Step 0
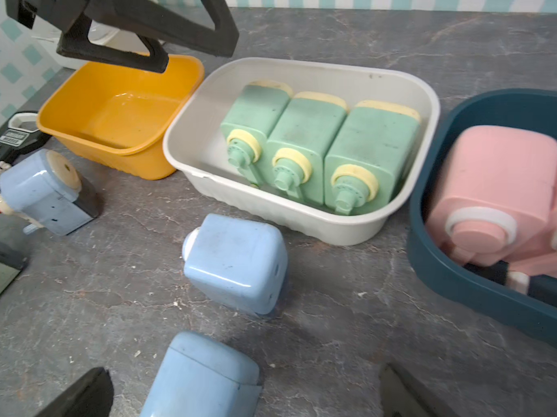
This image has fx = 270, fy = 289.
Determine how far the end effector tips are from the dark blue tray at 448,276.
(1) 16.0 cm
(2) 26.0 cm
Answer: (1) 16.0 cm
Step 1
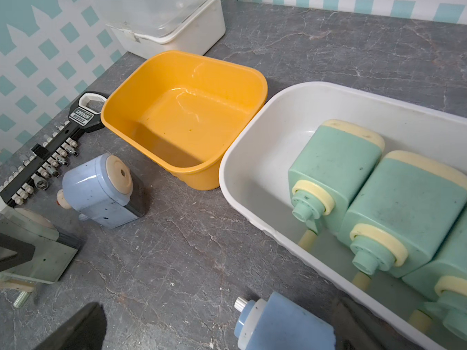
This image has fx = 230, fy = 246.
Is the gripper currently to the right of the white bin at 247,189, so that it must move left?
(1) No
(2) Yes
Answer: (1) No
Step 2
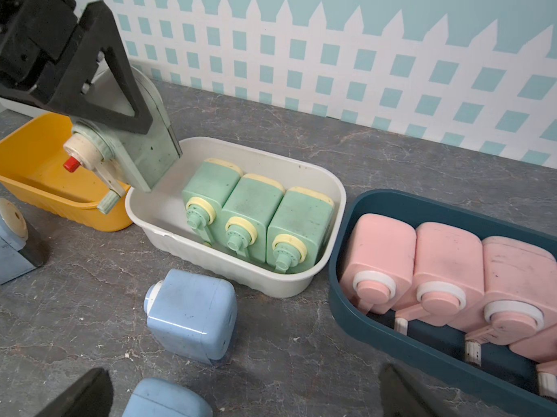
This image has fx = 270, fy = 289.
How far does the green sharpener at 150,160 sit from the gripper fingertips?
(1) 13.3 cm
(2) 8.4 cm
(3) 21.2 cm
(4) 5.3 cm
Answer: (3) 21.2 cm
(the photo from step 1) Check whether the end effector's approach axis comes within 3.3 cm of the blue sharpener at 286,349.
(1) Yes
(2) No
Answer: (2) No
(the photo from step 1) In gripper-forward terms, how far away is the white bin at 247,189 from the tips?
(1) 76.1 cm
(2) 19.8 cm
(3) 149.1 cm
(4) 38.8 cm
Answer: (2) 19.8 cm
